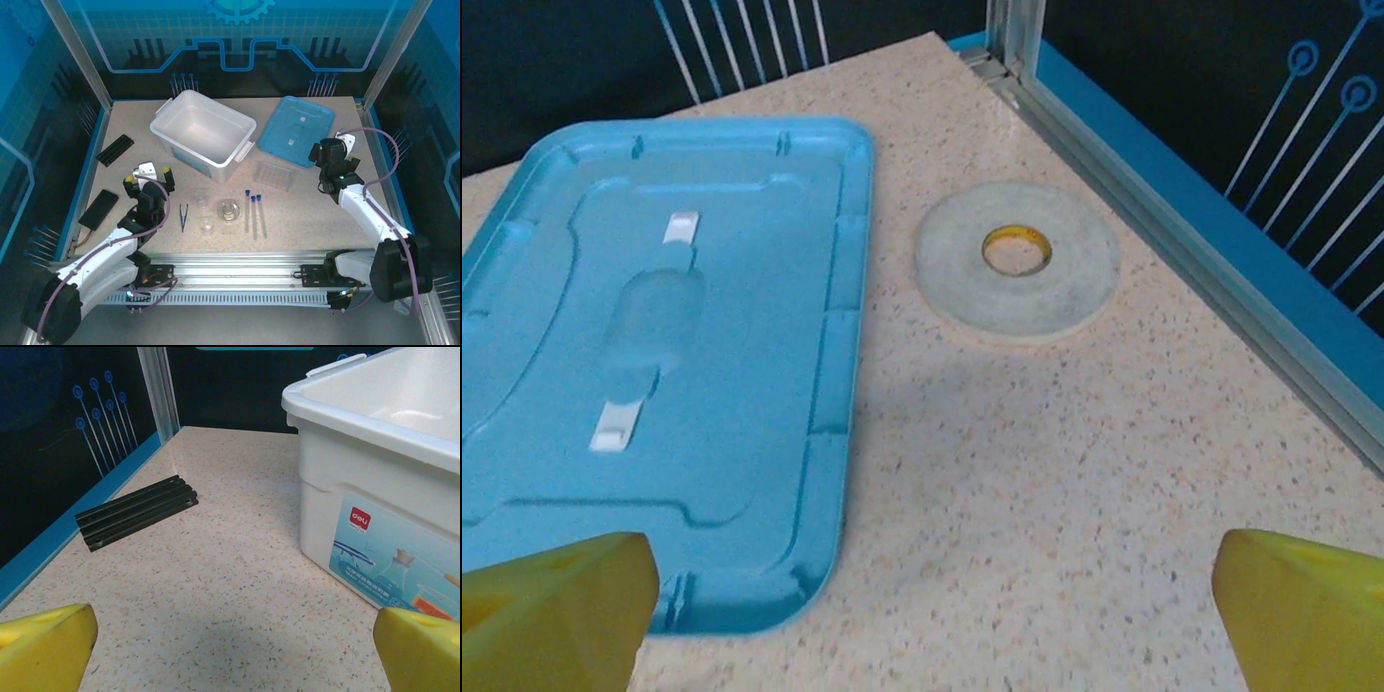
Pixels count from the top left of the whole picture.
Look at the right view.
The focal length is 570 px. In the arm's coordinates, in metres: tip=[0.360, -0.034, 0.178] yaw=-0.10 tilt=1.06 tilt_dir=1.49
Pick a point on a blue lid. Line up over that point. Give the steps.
Blue lid: pixel (664, 360)
Where the gripper would land: (944, 667)
Gap right in the picture ≈ -0.149 m
Gap up in the picture ≈ 0.147 m
Picture right, in the arm's axes = (cos(yaw), sin(yaw)) = (cos(-0.10), sin(-0.10)) = (0.995, -0.100)
Picture up, in the arm's axes = (-sin(yaw), cos(yaw)) = (0.100, 0.995)
Move = gap right × picture right + gap up × picture up = -0.149 × (0.995, -0.100) + 0.147 × (0.100, 0.995) = (-0.134, 0.161) m
New position = tip + move = (0.360, -0.034) + (-0.134, 0.161) = (0.226, 0.127) m
Length of the move = √((-0.134)² + 0.161²) = 0.209 m
Lined up to begin with (within 0.02 m)? 0.209 ≥ 0.02, so no
